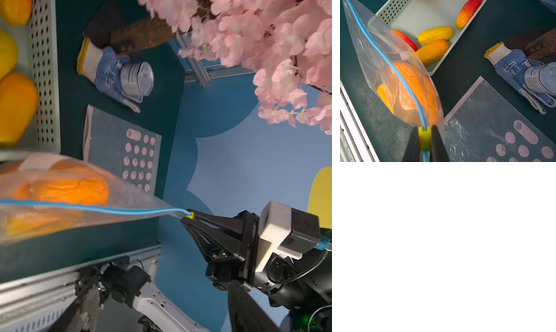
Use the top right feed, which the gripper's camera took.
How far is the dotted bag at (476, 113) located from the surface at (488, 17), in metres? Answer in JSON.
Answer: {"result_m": 0.314}
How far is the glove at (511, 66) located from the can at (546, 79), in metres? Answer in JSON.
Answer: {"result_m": 0.084}
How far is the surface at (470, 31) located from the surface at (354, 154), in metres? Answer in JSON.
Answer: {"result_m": 0.521}
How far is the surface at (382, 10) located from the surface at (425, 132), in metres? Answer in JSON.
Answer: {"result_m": 0.411}
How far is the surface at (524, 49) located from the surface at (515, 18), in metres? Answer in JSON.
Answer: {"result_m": 0.113}
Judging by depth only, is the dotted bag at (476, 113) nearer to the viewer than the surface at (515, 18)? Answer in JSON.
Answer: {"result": true}
